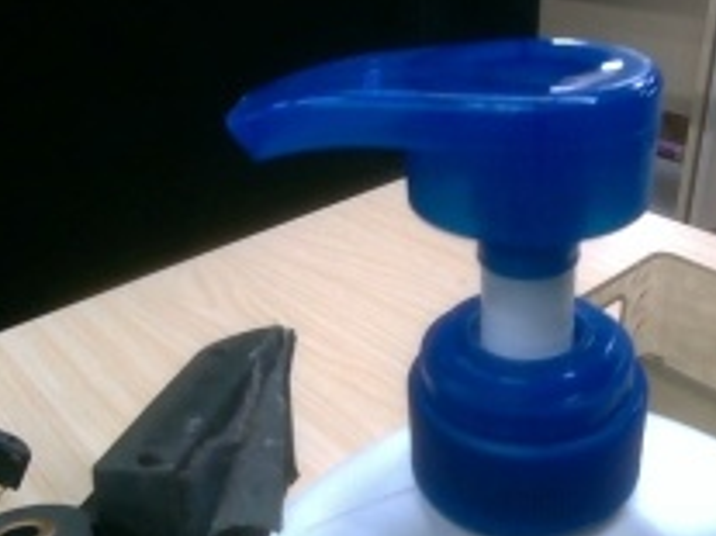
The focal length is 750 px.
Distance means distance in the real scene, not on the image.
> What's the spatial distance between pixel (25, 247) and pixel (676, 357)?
around 1.19 metres
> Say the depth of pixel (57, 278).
around 1.42 metres
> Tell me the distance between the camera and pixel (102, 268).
around 1.46 metres
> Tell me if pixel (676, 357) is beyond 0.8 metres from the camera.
no
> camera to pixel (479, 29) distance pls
around 1.57 metres
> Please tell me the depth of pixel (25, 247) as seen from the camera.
around 1.36 metres
